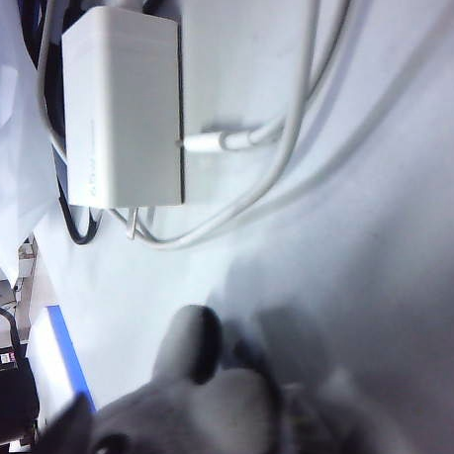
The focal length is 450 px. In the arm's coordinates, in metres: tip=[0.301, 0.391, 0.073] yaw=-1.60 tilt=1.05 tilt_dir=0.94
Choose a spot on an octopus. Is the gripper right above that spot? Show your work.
Octopus: pixel (222, 404)
Spot straight below the gripper: (319, 359)
Gap right in the picture: about -0.006 m
Gap up in the picture: about -0.007 m
Picture right, in the arm's axes = (cos(yaw), sin(yaw)) = (cos(-1.60), sin(-1.60)) = (-0.029, -1.000)
Picture up, in the arm's axes = (-sin(yaw), cos(yaw)) = (1.000, -0.029)
Move = gap right * picture right + gap up * picture up = -0.006 * (-0.029, -1.000) + (-0.007) * (1.000, -0.029) = (-0.007, 0.006) m
Goal = tip + move = (0.301, 0.391) + (-0.007, 0.006) = (0.294, 0.397) m
Distance to move = sqrt((-0.007)^2 + 0.006^2) = 0.009 m
Lined up (within 0.02 m)? 0.009 < 0.02, so yes
